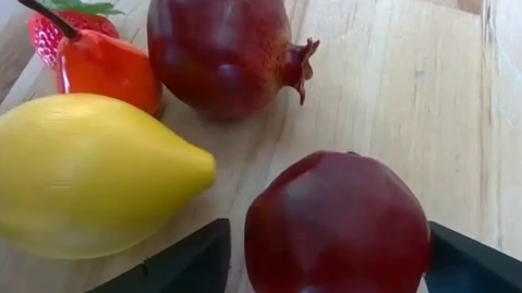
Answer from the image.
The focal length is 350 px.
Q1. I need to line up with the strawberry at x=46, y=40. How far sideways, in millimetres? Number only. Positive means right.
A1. -96

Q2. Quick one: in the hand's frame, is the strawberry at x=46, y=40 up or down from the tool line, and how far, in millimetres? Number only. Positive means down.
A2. -59

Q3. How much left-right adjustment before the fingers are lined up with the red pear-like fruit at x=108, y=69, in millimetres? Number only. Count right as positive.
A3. -66

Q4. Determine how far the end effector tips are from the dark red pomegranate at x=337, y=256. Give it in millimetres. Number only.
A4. 31

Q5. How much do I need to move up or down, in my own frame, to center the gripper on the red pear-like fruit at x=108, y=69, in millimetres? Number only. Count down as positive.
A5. -50

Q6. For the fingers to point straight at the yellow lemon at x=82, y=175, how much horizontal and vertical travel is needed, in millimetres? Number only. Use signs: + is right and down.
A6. [-63, -25]

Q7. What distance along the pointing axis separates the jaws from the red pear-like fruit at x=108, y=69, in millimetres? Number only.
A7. 16

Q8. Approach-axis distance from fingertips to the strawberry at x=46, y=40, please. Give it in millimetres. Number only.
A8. 35

